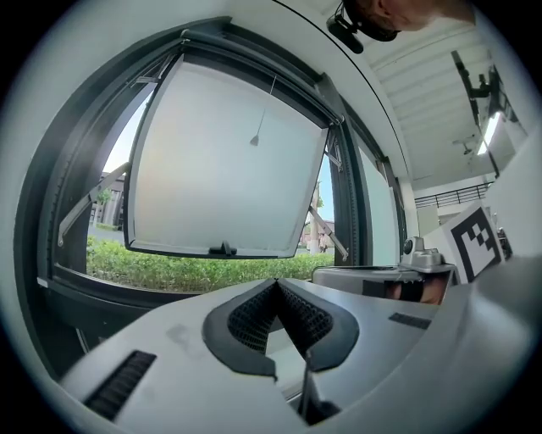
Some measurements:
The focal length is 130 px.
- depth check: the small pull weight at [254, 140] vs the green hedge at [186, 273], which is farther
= green hedge
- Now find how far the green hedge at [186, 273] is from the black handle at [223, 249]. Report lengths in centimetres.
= 72.3
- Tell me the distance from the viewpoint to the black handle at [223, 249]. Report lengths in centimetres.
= 51.8
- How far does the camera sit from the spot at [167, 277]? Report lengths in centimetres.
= 81.2
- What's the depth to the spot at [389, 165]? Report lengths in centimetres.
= 158.5
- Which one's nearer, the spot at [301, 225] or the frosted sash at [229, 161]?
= frosted sash at [229, 161]
